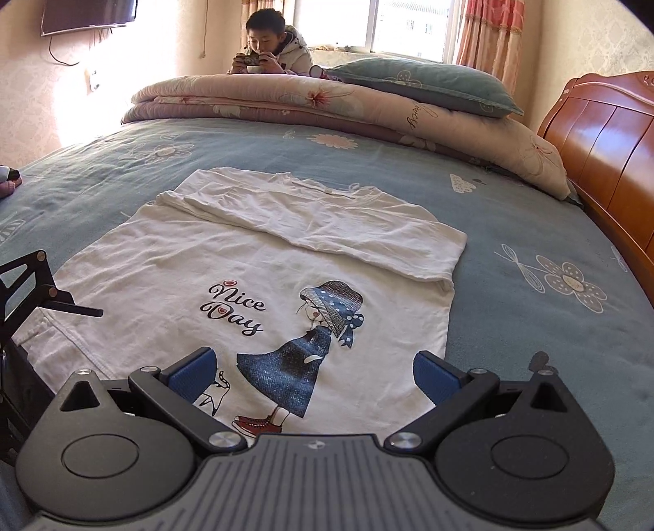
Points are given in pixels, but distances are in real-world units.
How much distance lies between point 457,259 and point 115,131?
1335 millimetres

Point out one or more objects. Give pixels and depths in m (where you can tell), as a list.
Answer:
- T-shirt (203, 261): 0.340 m
- blue bed sheet (532, 327): 0.304 m
- person (271, 48): 1.192 m
- wooden headboard (605, 134)
- rolled floral quilt (285, 101): 0.974 m
- green pillow (421, 82): 0.889 m

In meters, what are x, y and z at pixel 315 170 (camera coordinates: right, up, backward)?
(-0.023, 0.201, -0.625)

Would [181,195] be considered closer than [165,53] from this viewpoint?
Yes

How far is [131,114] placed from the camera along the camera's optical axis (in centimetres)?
117.2

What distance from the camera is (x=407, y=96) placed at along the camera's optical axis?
92.6 centimetres

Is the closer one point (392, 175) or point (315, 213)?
point (315, 213)

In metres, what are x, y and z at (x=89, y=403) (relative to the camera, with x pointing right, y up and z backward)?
(-0.069, -0.039, -0.062)

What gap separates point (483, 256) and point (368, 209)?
0.193 meters

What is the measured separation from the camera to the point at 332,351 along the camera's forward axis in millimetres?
261

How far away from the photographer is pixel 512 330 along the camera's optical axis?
29.8 centimetres

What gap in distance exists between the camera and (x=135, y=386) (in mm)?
69

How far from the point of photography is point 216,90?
1.022 meters

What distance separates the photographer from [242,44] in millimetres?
2165

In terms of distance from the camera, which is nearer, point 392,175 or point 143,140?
point 392,175

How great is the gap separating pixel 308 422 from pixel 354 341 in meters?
0.090

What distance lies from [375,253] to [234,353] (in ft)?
0.688

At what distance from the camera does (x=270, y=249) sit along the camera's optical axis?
37.4 centimetres
